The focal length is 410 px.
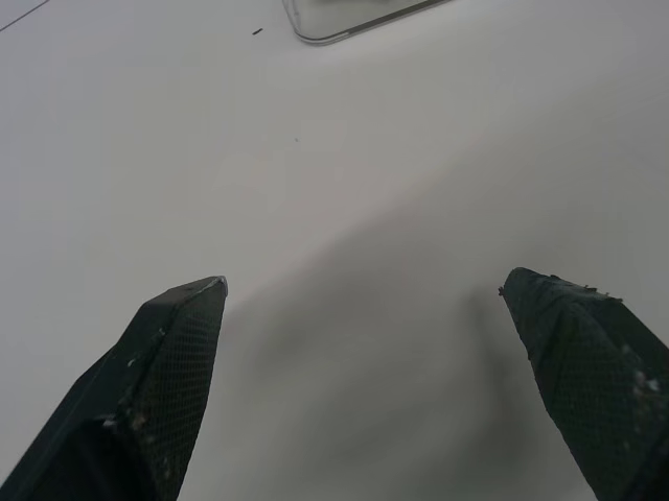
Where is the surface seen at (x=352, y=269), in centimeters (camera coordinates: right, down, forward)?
(0.6, 0.5, 12.7)

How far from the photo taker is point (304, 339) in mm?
117

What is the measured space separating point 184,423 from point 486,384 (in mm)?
70

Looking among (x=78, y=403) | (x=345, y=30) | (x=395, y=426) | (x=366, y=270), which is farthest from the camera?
(x=345, y=30)

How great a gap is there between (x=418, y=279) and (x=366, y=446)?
0.048 m

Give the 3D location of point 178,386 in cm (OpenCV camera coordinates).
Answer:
(-2.7, 2.3, 7.0)

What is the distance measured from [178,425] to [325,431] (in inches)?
1.66

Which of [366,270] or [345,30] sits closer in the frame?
[366,270]

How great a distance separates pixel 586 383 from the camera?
0.069 metres

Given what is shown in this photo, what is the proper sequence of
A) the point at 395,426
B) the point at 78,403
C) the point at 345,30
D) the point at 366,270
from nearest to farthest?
the point at 78,403
the point at 395,426
the point at 366,270
the point at 345,30

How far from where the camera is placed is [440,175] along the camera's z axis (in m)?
0.135

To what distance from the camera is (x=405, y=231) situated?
5.10 inches

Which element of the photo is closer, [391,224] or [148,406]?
[148,406]

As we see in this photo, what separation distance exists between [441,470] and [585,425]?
0.035 m

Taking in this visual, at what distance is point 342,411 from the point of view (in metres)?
0.105

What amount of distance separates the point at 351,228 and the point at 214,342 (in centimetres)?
6.0

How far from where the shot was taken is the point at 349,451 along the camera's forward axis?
9.9cm

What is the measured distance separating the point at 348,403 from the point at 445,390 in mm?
25

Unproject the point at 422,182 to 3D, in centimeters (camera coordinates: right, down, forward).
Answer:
(2.9, -2.4, 13.5)

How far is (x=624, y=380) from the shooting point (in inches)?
2.42

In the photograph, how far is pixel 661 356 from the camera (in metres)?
0.061

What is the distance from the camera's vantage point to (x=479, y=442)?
9.3 cm
